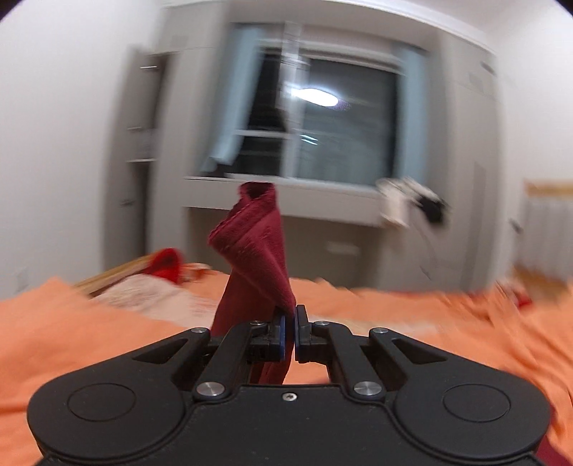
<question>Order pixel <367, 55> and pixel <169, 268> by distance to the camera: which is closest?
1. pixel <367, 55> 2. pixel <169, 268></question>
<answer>2</answer>
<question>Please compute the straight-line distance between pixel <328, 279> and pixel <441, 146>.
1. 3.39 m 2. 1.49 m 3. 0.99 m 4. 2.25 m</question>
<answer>2</answer>
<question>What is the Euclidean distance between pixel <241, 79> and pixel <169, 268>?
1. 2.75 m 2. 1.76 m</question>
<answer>2</answer>
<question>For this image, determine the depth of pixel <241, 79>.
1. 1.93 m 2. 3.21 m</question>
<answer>1</answer>
